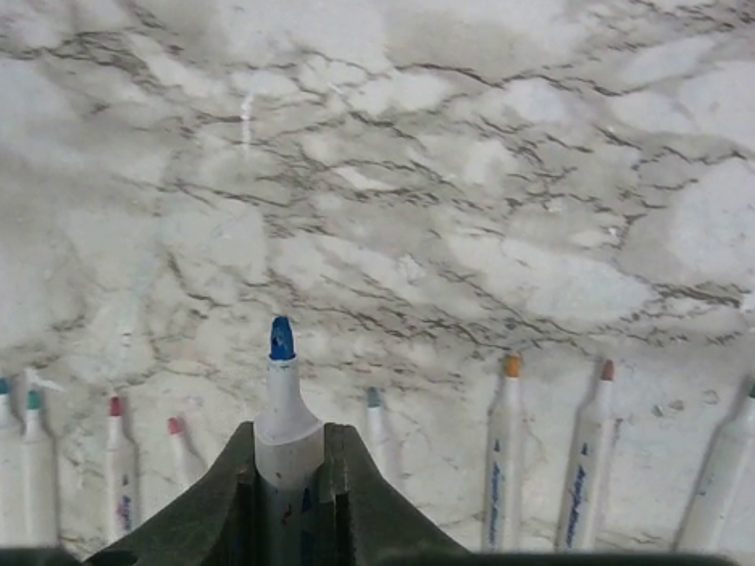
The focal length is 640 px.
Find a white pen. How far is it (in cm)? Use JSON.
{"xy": [728, 460], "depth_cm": 23.7}
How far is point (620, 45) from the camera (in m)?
0.213
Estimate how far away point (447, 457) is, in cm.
24.9
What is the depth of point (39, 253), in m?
0.250
